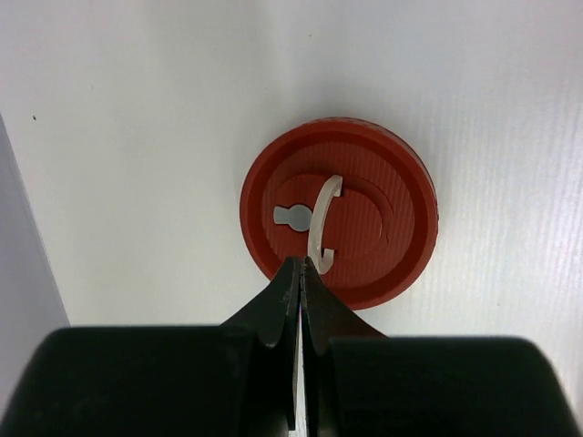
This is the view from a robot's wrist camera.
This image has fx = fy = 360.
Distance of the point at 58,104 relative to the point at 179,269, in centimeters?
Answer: About 14.8 centimeters.
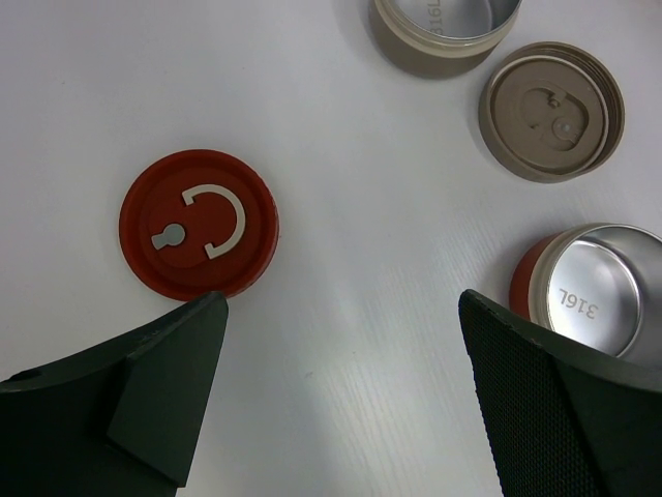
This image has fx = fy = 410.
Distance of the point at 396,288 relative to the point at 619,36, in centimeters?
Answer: About 30.4 centimeters.
